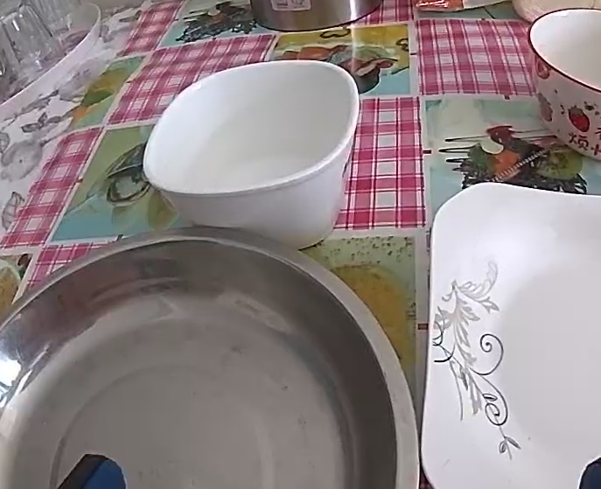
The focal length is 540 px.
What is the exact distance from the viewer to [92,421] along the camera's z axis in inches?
9.59

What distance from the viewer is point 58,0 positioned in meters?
0.520

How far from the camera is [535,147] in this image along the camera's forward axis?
1.021ft

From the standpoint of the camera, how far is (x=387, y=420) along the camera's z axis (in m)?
0.190

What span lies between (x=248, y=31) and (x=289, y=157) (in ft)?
0.706

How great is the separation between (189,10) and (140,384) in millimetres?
437

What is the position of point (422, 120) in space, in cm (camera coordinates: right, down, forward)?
(7.9, -8.4, 34.3)

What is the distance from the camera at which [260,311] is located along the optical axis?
10.10 inches

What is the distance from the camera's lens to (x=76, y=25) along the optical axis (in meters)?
0.544

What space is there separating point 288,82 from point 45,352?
0.204m

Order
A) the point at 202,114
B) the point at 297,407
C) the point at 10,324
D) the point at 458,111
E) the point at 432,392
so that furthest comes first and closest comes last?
the point at 458,111
the point at 202,114
the point at 10,324
the point at 297,407
the point at 432,392

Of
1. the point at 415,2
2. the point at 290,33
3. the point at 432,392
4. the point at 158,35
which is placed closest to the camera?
the point at 432,392

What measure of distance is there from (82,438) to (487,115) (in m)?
0.309

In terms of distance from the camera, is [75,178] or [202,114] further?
[75,178]

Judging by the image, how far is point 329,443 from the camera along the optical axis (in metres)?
0.215

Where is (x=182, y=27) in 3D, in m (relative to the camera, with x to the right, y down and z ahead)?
(-0.124, -0.225, 0.514)

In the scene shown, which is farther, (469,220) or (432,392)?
(469,220)

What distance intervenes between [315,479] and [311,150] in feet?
0.642

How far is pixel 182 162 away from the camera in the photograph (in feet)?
0.976

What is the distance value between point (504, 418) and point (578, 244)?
101 mm

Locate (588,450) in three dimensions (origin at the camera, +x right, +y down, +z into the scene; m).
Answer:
(0.116, 0.081, 0.183)

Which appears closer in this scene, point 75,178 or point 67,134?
point 75,178

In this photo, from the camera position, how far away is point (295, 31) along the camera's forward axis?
0.464 m
